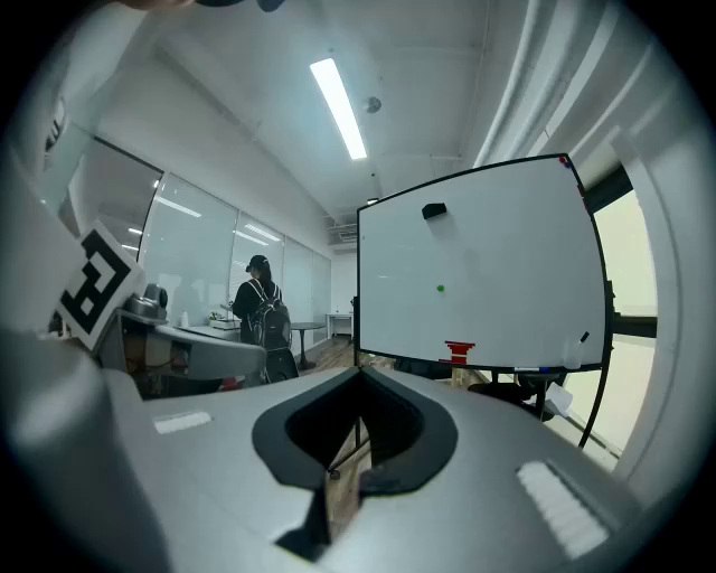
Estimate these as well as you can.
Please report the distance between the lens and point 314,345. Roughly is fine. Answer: Roughly 148 in from the viewpoint.
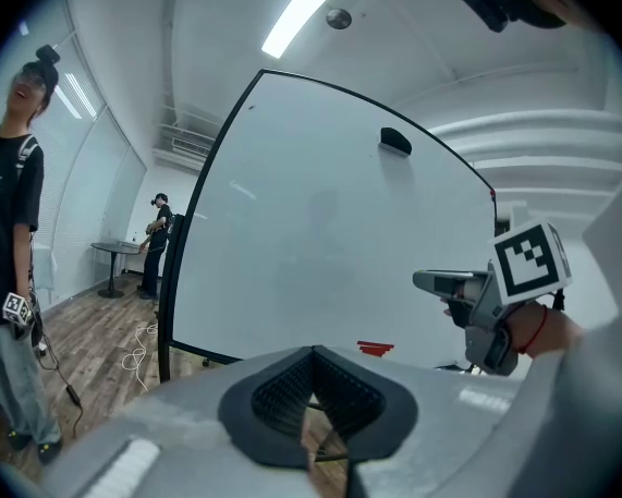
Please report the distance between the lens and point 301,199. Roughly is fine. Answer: Roughly 15 in from the viewpoint.
